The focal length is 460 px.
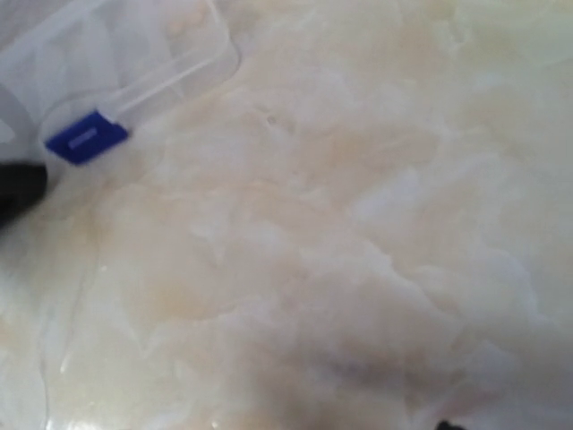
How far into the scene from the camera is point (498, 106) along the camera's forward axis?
133 millimetres

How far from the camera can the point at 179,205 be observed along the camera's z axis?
0.155 metres

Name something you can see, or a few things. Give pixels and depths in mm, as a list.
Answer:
- latch (85, 139): 162 mm

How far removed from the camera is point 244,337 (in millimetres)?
135

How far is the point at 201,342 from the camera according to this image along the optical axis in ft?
0.455

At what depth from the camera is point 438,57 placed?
0.470 ft

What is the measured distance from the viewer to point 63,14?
0.208 metres

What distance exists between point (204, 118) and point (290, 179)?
42 millimetres

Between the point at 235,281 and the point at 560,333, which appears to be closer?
the point at 560,333

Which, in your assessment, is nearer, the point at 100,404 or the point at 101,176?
the point at 100,404

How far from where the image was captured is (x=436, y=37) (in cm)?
14.6

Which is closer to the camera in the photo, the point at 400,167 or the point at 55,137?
the point at 400,167

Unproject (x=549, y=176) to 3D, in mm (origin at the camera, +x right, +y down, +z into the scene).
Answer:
(79, -12, 123)

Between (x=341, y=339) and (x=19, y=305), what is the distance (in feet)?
0.413

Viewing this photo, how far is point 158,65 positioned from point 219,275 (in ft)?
0.299

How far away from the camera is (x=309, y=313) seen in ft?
0.433

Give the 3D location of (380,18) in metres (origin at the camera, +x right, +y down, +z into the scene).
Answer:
(0.035, -0.070, 0.154)

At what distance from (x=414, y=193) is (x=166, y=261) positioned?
0.272 ft
